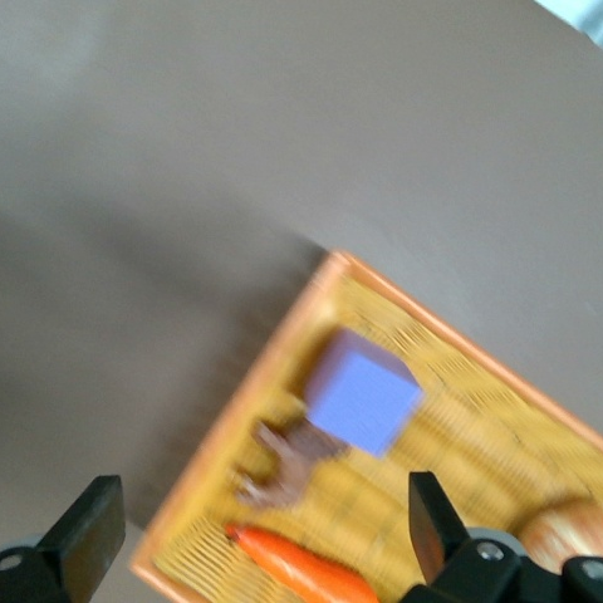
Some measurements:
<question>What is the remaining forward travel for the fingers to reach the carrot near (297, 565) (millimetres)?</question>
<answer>roughly 218 millimetres</answer>
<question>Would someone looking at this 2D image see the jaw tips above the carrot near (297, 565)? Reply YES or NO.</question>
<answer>YES</answer>
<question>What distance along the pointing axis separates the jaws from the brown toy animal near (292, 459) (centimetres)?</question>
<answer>roughly 20.7 centimetres</answer>
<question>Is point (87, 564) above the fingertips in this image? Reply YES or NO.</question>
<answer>NO</answer>
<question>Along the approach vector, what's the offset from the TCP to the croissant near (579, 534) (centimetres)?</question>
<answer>roughly 20.7 centimetres</answer>
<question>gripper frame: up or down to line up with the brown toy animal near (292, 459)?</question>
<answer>down</answer>
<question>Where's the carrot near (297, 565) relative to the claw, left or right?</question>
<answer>right</answer>
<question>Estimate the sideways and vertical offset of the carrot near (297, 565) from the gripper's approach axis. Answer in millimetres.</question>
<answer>11 millimetres to the right, 185 millimetres down</answer>
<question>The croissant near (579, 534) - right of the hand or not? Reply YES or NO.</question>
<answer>YES</answer>
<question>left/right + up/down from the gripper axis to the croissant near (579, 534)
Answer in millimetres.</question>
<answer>240 millimetres to the right, 152 millimetres down</answer>
